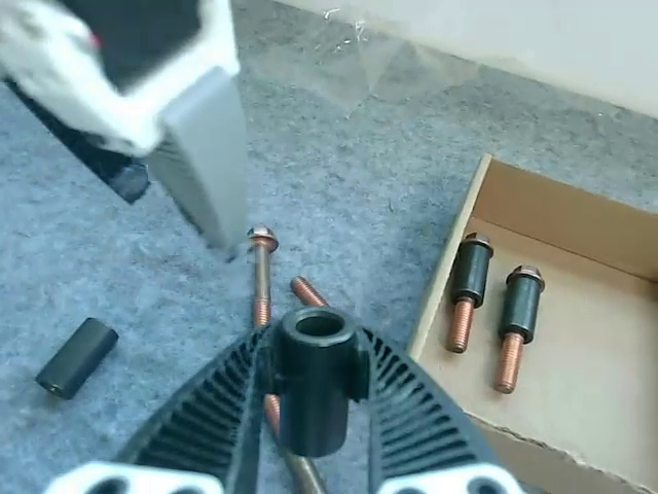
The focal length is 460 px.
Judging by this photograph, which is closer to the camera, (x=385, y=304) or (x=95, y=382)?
(x=95, y=382)

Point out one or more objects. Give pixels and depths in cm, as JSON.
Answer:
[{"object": "black sleeve", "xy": [315, 401], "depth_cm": 11.3}]

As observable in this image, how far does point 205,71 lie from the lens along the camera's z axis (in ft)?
0.364

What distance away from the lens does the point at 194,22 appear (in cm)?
10.5

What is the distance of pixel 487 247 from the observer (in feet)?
0.892

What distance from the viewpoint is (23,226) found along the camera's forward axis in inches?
10.56

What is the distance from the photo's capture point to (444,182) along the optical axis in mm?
333

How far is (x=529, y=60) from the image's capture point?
1.390 feet

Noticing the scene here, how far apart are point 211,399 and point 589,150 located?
0.377 m

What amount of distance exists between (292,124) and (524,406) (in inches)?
9.81

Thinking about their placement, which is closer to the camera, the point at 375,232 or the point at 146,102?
the point at 146,102

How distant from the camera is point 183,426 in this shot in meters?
0.084

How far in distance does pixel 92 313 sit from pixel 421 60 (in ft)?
1.141

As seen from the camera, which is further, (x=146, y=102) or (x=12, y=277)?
(x=12, y=277)

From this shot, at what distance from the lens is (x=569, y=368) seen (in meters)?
0.247

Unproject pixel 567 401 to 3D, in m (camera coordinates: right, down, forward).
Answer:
(0.114, 0.078, 0.236)

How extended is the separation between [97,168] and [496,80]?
0.368 metres

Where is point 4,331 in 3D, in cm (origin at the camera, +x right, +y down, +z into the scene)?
(-16.6, 4.2, 22.9)
